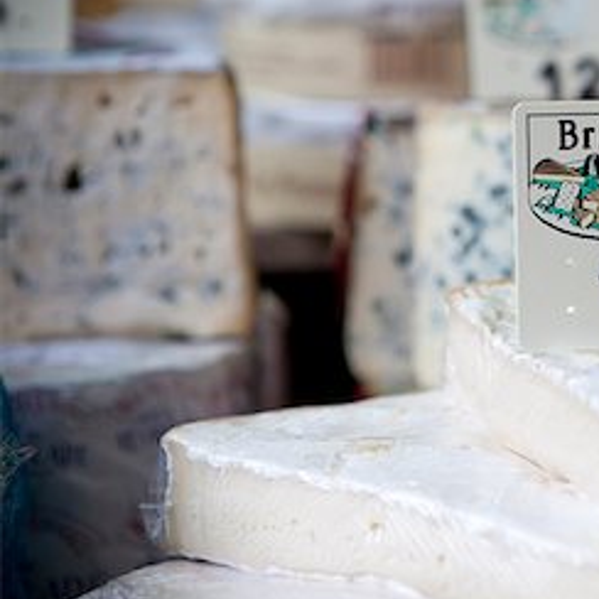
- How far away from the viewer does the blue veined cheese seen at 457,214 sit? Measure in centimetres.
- 94.8 centimetres
